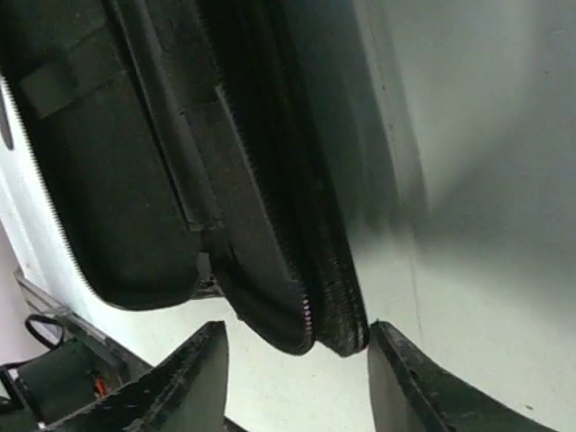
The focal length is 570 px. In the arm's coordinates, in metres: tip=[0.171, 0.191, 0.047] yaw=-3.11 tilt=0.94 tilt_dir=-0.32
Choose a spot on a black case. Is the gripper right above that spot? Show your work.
Black case: pixel (134, 33)
Where the gripper would land: (325, 318)
Offset right in the picture ≈ -0.118 m
Offset up in the picture ≈ 0.052 m
Picture right, in the arm's axes = (cos(yaw), sin(yaw)) = (cos(-3.11), sin(-3.11)) = (-1.000, -0.032)
Picture up, in the arm's axes = (-sin(yaw), cos(yaw)) = (0.032, -1.000)
Move = offset right × picture right + offset up × picture up = -0.118 × (-1.000, -0.032) + 0.052 × (0.032, -1.000) = (0.120, -0.048) m
New position = tip + move = (0.171, 0.191) + (0.120, -0.048) = (0.291, 0.143) m
Length of the move = √(0.120² + (-0.048)²) = 0.129 m
Lined up (within 0.02 m)? 0.129 ≥ 0.02, so no
